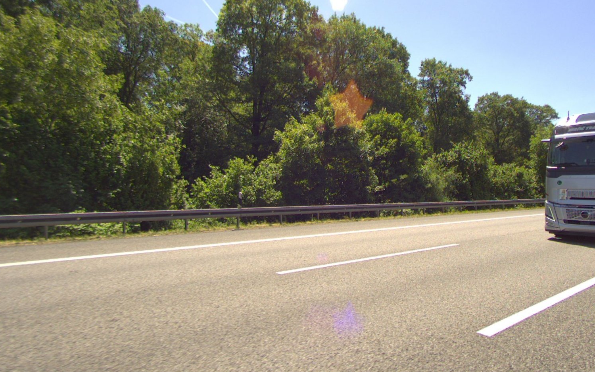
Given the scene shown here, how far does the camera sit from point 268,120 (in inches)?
1529

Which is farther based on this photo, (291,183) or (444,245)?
(291,183)

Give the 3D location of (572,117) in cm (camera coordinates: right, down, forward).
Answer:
(850, -202, 1169)

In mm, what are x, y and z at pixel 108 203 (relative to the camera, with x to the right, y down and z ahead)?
(-7452, 682, 15997)

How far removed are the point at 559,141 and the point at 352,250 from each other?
7.87 m

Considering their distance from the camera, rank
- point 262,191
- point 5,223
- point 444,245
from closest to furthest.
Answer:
point 444,245 → point 5,223 → point 262,191

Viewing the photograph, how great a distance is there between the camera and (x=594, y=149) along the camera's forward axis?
492 inches

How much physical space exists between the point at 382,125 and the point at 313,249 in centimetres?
2275

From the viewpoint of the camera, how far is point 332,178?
78.1 feet

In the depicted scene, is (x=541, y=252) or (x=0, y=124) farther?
(x=0, y=124)

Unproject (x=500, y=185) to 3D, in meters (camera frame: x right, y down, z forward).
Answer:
(18.04, -0.04, 33.95)

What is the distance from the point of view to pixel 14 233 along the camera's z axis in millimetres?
12761

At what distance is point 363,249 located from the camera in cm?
928

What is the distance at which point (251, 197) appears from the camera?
19.2 m

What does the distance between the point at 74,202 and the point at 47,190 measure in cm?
87

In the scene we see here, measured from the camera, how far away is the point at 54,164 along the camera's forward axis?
14.2 m

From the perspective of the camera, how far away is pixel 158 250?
363 inches

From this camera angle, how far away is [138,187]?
1604 cm

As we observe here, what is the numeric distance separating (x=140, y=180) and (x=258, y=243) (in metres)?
8.25

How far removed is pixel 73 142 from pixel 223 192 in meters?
6.76

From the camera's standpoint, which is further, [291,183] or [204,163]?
[204,163]

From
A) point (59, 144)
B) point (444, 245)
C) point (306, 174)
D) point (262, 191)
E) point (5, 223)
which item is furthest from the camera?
point (306, 174)

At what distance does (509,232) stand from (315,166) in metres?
13.7
